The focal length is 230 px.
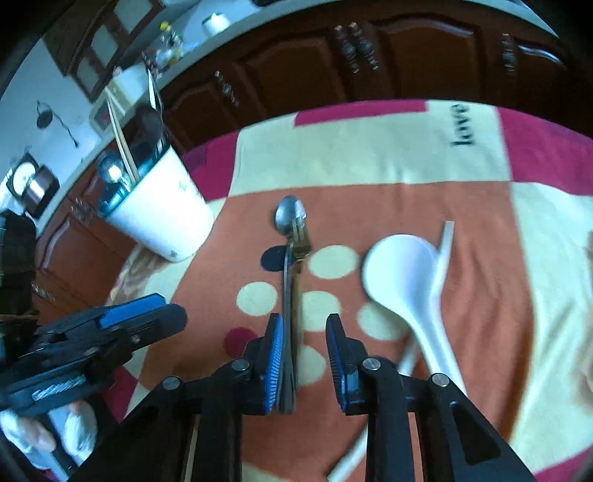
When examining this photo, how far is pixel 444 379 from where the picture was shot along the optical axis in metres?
0.064

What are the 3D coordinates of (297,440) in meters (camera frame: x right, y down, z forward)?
(-0.001, 0.116, 0.118)

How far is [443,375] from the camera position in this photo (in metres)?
0.066

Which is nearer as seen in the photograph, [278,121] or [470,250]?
[470,250]

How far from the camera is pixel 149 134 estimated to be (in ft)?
0.516

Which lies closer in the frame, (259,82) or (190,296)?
(190,296)

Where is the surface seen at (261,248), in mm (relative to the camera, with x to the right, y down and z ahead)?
(-36, -15, 221)

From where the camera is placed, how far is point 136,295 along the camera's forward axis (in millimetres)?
273

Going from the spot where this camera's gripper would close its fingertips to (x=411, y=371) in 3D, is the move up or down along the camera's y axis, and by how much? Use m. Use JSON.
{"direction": "down", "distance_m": 0.030}

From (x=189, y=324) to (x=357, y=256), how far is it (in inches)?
6.73

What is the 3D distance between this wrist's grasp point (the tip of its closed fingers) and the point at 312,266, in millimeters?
69

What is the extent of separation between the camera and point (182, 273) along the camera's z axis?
0.254m

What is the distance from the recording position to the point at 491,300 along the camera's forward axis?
11.5cm

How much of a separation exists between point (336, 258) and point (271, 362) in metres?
0.116

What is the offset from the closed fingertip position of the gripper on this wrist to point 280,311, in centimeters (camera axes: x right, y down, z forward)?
(-1.6, 0.1, 4.7)

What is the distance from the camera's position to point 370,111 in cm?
20.4

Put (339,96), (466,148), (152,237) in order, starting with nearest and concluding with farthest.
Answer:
(466,148) → (152,237) → (339,96)

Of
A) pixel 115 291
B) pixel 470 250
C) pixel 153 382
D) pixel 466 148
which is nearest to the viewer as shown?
pixel 470 250

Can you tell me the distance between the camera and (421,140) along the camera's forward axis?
0.601ft

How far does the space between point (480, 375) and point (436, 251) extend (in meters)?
0.094

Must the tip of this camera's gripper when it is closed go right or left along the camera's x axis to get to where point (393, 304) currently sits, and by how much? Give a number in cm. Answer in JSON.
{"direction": "right", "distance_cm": 6.2}

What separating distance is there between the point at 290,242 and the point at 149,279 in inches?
8.86

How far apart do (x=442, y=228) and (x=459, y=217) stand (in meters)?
0.021

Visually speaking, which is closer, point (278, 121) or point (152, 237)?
point (152, 237)

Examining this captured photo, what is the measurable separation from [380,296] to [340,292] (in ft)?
0.099

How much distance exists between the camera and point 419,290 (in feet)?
0.439

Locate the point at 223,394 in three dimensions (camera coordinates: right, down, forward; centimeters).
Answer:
(-2.4, 4.2, 6.2)
